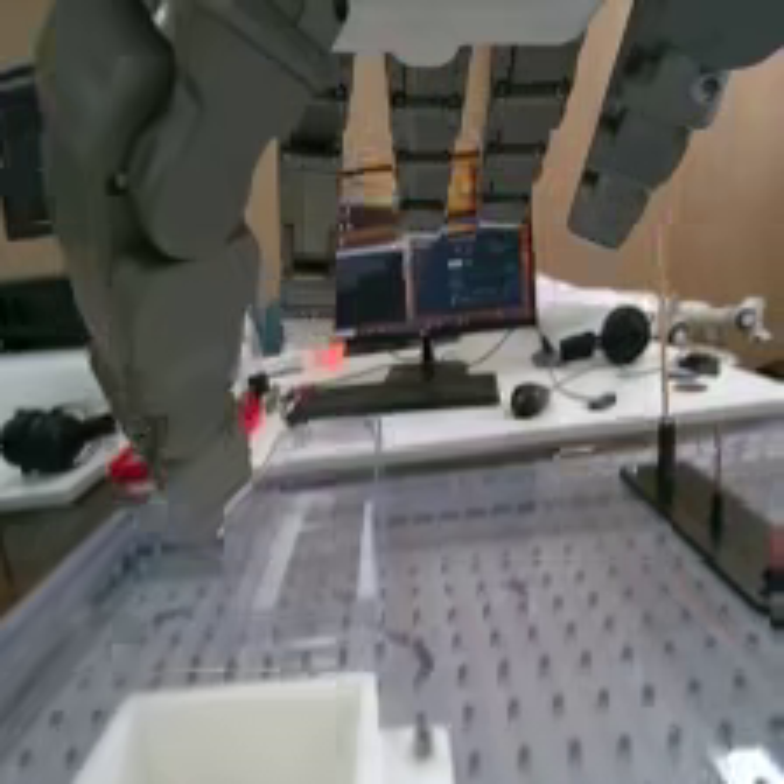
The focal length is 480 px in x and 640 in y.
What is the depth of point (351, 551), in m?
0.397
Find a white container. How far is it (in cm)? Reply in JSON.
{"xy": [246, 722], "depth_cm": 19.3}
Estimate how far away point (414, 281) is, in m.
1.124
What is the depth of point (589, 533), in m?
0.390
